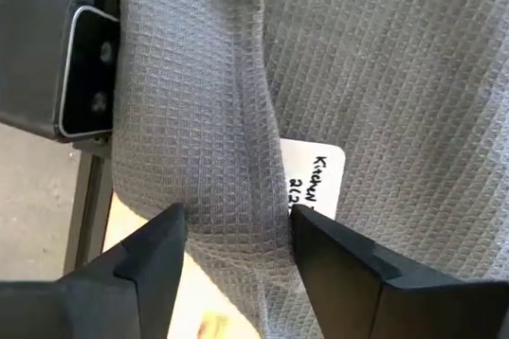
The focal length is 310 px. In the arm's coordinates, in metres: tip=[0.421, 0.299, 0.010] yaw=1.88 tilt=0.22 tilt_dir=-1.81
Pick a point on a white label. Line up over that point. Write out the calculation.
White label: at (312, 160)
Going straight down, the gripper lands at: (247, 221)
Gap right in the picture ≈ 0.024 m
Gap up in the picture ≈ 0.016 m
Picture right, in the arm's axes = (cos(yaw), sin(yaw)) = (cos(1.88), sin(1.88)) = (-0.304, 0.953)
Picture up, in the arm's axes = (-sin(yaw), cos(yaw)) = (-0.953, -0.304)
Move = gap right * picture right + gap up * picture up = 0.024 * (-0.304, 0.953) + 0.016 * (-0.953, -0.304) = (-0.023, 0.018) m
Goal = tip + move = (0.421, 0.299) + (-0.023, 0.018) = (0.398, 0.317) m
Length of the move = sqrt((-0.023)^2 + 0.018^2) = 0.029 m
Lined up before the move (within 0.02 m)? 0.029 >= 0.02, so no
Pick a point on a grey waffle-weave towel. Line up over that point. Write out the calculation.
Grey waffle-weave towel: at (382, 77)
Going straight down, the gripper lands at: (247, 221)
Gap right in the picture ≈ 0.050 m
Gap up in the picture ≈ 0.050 m
Picture right, in the arm's axes = (cos(yaw), sin(yaw)) = (cos(1.88), sin(1.88)) = (-0.304, 0.953)
Picture up, in the arm's axes = (-sin(yaw), cos(yaw)) = (-0.953, -0.304)
Move = gap right * picture right + gap up * picture up = 0.050 * (-0.304, 0.953) + 0.050 * (-0.953, -0.304) = (-0.063, 0.032) m
Goal = tip + move = (0.421, 0.299) + (-0.063, 0.032) = (0.358, 0.331) m
Length of the move = sqrt((-0.063)^2 + 0.032^2) = 0.071 m
Lined up before the move (within 0.02 m)? 0.071 >= 0.02, so no
